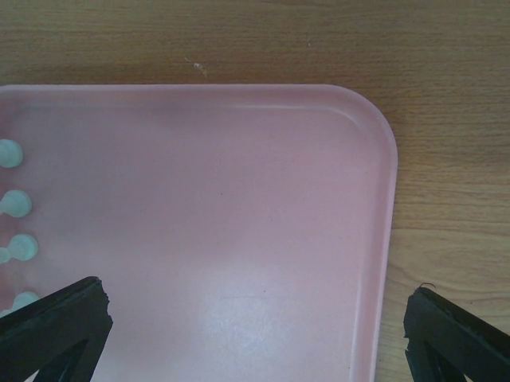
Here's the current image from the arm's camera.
Advance the TCP 100 millimetres along its approach direction: would it remain short of the cream-white pawn located at x=21, y=248?
Answer:
No
Say how far the tool tip is from the pink tray located at x=227, y=208.
Answer:
Roughly 73 millimetres
how much left or right till im lined up with the cream-white pawn located at x=21, y=248
Answer:
135 millimetres to the left
